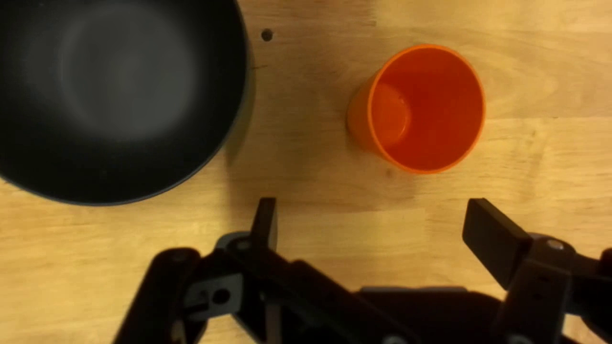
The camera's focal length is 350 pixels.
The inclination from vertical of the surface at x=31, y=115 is 35°.
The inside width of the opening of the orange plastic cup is 7.2 centimetres.
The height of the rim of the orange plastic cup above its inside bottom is 8.6 centimetres.
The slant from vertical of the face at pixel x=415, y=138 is 7°.
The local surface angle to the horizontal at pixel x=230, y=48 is 63°.
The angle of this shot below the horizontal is 80°.
